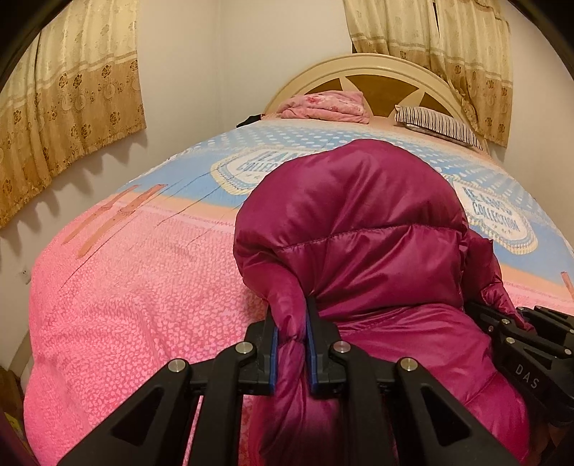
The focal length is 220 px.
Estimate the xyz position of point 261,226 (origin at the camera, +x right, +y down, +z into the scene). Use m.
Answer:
(-0.015, -0.011, 0.124)

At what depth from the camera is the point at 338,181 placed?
0.119 m

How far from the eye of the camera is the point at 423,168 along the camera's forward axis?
0.432 feet

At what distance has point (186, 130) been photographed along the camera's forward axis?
1443 mm

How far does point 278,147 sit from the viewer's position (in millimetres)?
592

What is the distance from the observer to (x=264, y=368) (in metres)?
0.068

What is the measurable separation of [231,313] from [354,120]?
124.1 cm

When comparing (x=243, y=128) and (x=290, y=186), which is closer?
(x=290, y=186)

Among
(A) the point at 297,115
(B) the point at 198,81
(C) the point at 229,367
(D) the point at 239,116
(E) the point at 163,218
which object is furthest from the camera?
(D) the point at 239,116

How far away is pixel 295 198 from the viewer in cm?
12.0

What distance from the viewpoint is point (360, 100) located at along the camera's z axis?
123.3cm

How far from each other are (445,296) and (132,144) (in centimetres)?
160.4

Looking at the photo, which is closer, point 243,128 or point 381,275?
point 381,275

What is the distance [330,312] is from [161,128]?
1.686 metres

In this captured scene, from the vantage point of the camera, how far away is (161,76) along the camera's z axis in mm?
1005

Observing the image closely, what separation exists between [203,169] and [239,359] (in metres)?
0.497

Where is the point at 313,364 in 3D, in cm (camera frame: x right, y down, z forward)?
(0.9, 4.2, 7.0)
